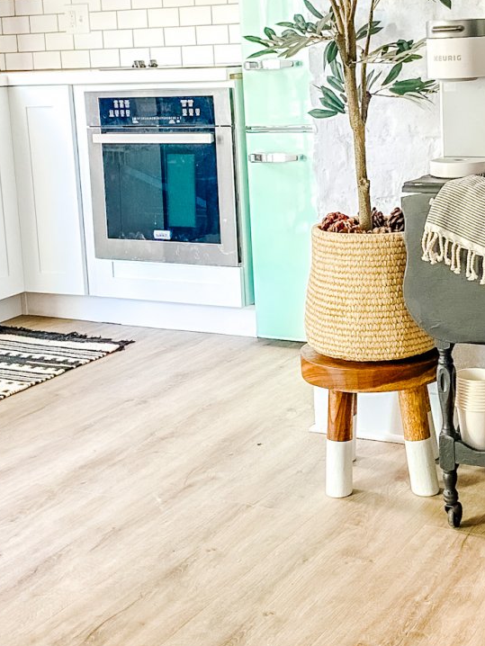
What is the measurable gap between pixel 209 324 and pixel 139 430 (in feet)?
3.56

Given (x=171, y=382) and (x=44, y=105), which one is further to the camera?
(x=44, y=105)

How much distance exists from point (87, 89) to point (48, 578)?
2388mm

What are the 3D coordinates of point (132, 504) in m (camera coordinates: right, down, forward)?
(-0.27, 0.44, 2.82)

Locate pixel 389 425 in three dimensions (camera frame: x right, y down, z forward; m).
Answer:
(0.42, 0.29, 3.18)

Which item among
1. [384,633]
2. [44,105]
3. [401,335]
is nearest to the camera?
[384,633]

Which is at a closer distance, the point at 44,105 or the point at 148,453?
the point at 148,453

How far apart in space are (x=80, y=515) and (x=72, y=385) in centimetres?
106

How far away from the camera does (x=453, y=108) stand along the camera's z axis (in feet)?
8.26

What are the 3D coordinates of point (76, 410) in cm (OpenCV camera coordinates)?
(-51, 27, 354)

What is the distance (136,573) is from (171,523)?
246mm

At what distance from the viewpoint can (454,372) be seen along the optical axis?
8.44ft

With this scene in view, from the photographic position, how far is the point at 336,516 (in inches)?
104

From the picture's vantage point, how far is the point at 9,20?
542cm

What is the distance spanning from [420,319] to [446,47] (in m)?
0.62

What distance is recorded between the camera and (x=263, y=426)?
328 cm

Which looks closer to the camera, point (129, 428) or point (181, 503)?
point (181, 503)

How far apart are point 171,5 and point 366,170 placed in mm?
2358

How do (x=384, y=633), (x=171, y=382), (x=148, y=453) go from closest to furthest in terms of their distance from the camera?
(x=384, y=633), (x=148, y=453), (x=171, y=382)

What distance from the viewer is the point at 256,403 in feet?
11.4

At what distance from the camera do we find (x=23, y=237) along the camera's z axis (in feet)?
15.4

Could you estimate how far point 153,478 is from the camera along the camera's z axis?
2965 mm

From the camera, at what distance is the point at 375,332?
262cm
